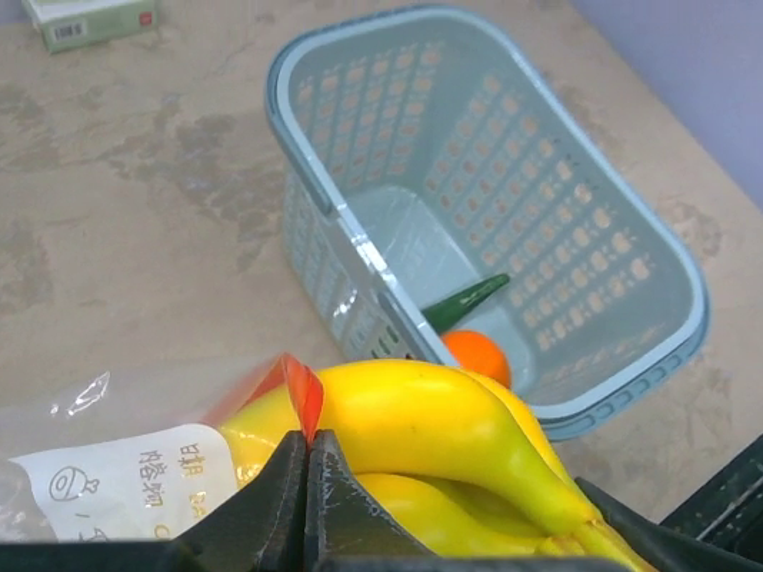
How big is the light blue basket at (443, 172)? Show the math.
True size ≈ 29.0 cm
Edge pixels: (296, 40), (611, 416)
Size in the image = √((611 - 296)² + (416 - 40)²) = 491 px
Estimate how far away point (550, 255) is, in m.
0.439
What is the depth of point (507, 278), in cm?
48.3
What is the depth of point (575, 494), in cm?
14.3
